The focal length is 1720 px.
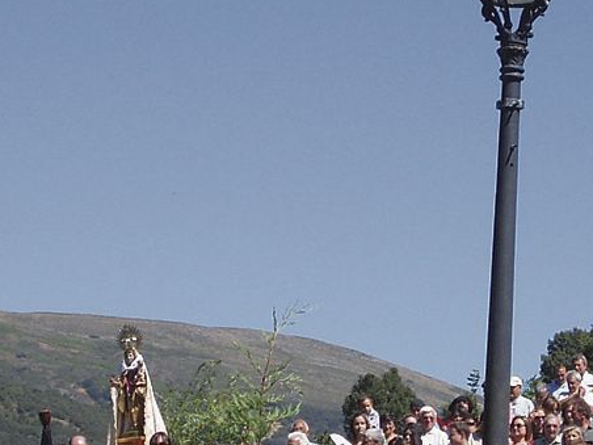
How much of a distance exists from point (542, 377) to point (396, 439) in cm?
3939

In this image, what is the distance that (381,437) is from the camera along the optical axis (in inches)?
674

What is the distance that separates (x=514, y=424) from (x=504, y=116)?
31.7 feet

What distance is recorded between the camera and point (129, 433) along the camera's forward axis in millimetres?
22111

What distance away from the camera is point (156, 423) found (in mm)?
22308

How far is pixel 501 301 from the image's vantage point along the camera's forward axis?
735 cm

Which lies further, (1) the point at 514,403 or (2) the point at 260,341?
(1) the point at 514,403

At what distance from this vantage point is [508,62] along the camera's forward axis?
7.69 m

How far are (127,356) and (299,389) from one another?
49.6 ft

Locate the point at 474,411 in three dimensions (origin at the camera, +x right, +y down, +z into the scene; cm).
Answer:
(203, 216, 1957)

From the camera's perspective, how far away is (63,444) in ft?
38.0

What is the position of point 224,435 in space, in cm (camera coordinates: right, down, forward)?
(-29, 85, 687)

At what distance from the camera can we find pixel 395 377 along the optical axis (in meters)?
46.8

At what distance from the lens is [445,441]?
18451 millimetres

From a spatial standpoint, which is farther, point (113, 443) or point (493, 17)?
point (113, 443)

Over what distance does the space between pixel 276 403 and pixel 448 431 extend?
11729 millimetres

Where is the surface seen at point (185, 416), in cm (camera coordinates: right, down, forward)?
(-45, 79, 697)

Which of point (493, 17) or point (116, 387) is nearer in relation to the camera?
point (493, 17)

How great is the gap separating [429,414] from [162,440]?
24.1 ft

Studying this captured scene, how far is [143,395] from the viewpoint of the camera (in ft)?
72.7

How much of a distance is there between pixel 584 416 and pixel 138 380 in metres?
6.10
